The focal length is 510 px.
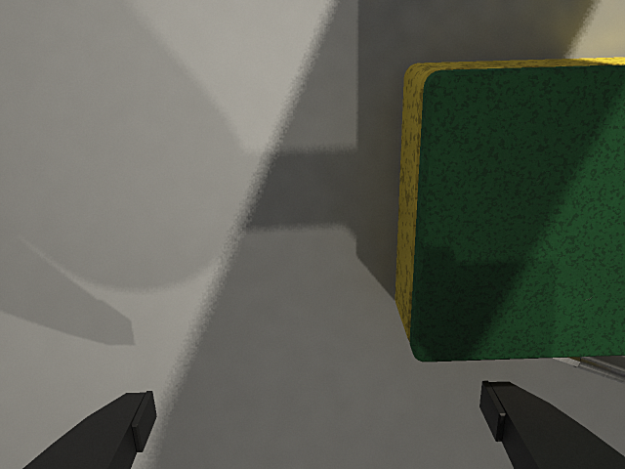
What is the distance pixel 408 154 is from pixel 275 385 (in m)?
0.088

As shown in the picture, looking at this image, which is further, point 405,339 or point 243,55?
point 405,339

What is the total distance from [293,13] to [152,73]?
1.53 inches

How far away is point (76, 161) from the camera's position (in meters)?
0.140

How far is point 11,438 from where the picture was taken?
0.574 ft

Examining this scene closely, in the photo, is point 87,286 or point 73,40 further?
point 87,286

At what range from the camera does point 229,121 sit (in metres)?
0.136

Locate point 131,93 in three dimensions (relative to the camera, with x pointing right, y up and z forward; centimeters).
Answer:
(-4.7, 3.7, 13.3)

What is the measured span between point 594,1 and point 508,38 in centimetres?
2.2

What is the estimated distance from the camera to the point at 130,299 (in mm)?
156

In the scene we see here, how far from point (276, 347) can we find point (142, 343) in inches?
1.67

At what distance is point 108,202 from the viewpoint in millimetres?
144

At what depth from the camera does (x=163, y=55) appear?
0.426ft

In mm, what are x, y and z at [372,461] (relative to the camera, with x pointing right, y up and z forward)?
(21, -81, 182)

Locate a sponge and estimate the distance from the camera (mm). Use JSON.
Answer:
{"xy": [513, 209], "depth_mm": 116}

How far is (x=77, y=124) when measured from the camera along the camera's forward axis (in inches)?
5.34

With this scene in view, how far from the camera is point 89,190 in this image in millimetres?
143

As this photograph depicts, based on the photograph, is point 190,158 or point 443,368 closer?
point 190,158
